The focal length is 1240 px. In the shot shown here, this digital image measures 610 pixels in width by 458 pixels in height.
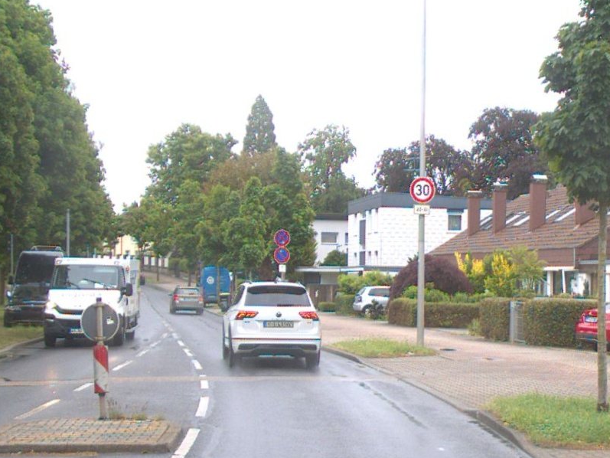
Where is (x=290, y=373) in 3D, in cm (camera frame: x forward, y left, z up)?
(2308, 26, -257)

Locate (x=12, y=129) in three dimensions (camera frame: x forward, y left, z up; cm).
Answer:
(3342, 760, 247)

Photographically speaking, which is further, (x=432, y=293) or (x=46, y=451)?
(x=432, y=293)

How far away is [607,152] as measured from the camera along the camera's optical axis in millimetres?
14486

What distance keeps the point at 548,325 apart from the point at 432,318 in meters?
15.2

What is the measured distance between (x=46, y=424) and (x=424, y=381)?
8586 mm

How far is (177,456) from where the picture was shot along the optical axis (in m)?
11.7

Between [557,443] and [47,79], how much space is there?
3611 centimetres

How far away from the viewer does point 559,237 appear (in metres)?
49.2

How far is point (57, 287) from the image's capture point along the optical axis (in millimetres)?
33731

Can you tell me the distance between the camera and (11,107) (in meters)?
34.0

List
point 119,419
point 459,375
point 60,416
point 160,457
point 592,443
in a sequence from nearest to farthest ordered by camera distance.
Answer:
point 160,457 < point 592,443 < point 119,419 < point 60,416 < point 459,375

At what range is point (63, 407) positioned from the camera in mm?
16789

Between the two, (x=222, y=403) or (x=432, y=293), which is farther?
(x=432, y=293)

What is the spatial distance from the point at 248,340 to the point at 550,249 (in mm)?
26441

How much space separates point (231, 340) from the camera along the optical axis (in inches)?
931

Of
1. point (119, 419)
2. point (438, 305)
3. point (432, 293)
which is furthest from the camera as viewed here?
point (432, 293)

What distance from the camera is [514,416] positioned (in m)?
14.2

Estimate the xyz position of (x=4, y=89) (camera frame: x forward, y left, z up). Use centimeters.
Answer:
(3307, 771, 341)

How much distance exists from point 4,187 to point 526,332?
48.1 ft

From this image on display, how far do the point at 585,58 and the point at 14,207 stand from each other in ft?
80.3

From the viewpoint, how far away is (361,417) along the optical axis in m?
15.2
